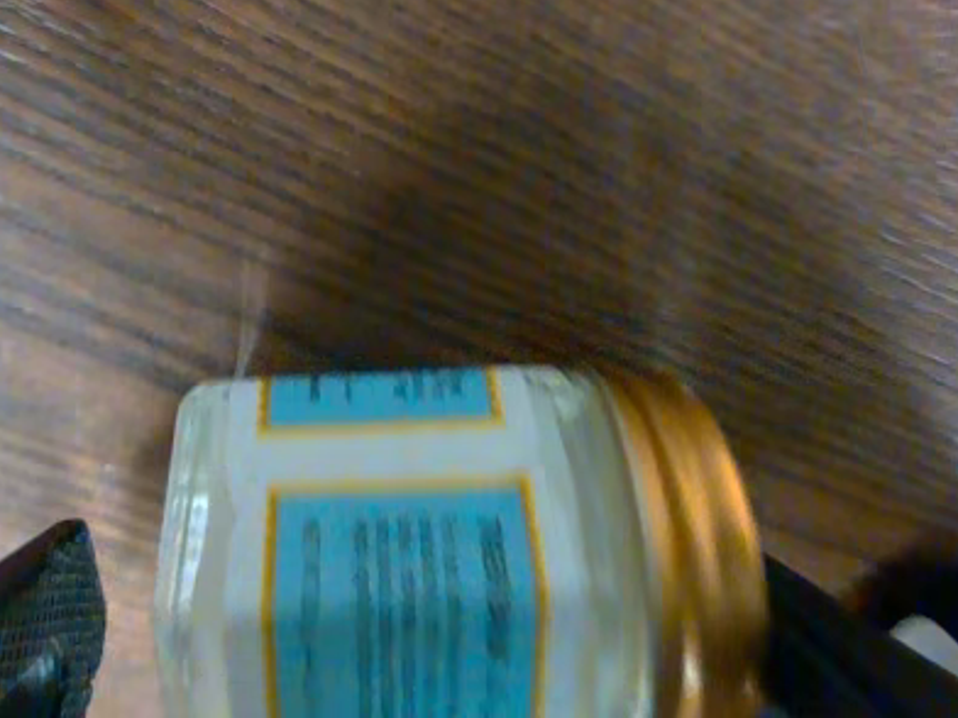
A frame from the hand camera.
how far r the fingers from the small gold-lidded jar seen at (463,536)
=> Something like 2.7 centimeters.
